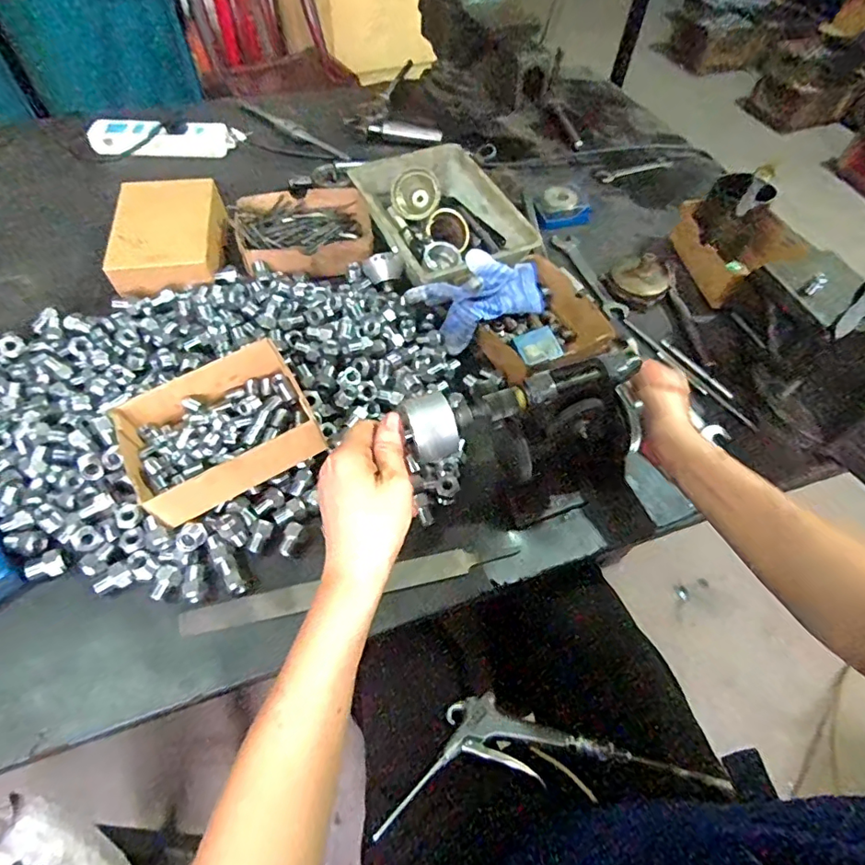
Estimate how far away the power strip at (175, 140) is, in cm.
81.5
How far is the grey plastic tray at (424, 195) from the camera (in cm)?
69.9
